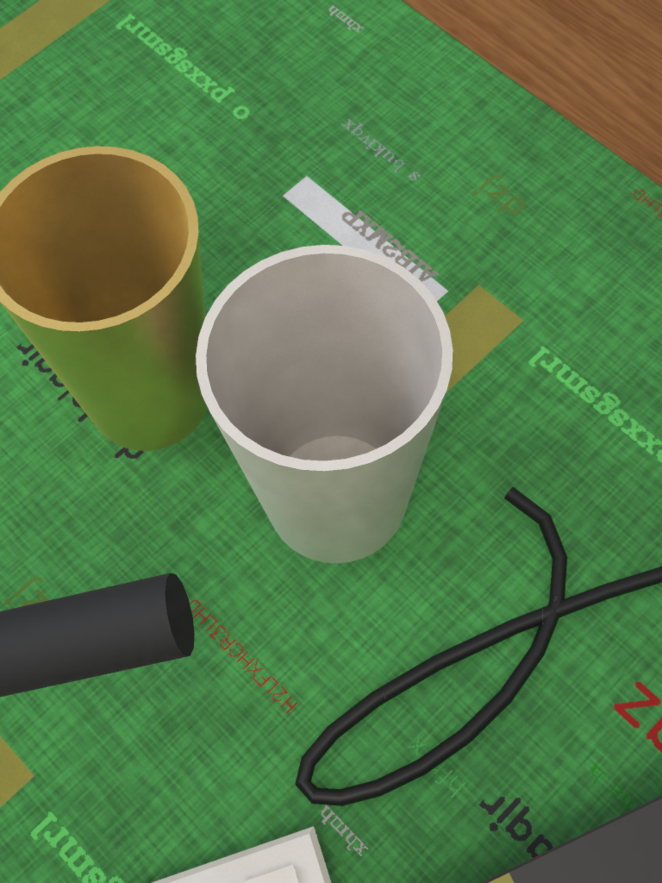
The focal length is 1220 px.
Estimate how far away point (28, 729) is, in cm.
41.7
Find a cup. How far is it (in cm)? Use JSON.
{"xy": [327, 391], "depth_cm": 42.9}
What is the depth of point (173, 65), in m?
0.538
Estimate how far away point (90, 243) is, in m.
0.420
